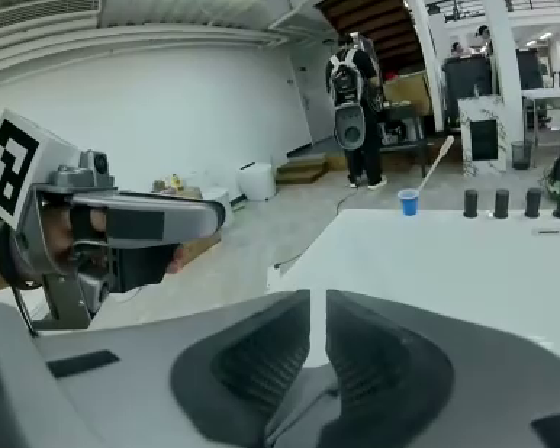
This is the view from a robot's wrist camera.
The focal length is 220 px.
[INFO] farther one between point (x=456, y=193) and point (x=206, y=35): Point (x=206, y=35)
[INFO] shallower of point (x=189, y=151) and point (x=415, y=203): Point (x=415, y=203)
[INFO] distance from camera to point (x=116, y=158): 224 centimetres
